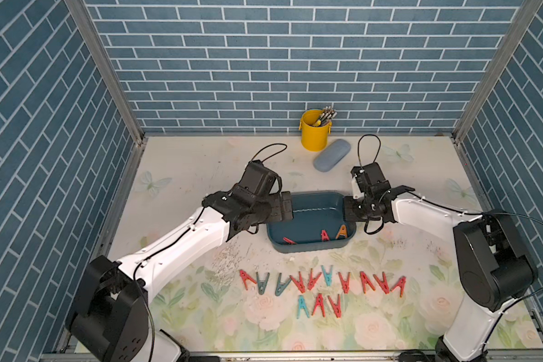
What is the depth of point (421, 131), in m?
1.269
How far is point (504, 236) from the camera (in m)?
0.515
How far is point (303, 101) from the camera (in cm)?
116.1
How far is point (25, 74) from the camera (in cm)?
72.9
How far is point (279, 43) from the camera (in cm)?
99.0
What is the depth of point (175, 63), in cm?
104.4
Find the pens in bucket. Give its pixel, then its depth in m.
(328, 114), 1.059 m
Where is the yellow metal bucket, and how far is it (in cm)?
(314, 135), 114.2 cm
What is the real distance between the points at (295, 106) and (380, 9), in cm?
41.0
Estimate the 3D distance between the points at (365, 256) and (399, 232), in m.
0.135
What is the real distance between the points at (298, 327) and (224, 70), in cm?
76.8
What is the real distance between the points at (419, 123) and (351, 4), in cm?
54.0
